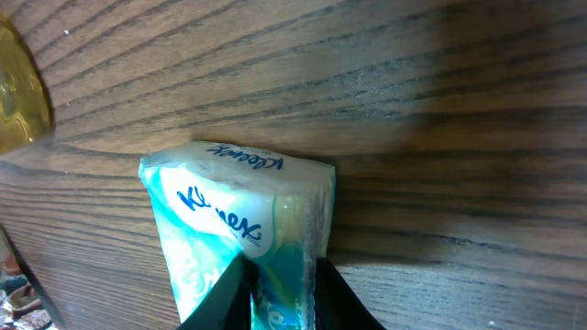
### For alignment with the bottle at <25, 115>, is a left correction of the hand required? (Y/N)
Y

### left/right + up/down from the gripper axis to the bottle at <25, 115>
left: 10.8 centimetres; up: 3.9 centimetres

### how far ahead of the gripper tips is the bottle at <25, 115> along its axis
4.4 centimetres

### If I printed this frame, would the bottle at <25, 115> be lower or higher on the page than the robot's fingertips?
higher

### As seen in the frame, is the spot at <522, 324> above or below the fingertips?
below

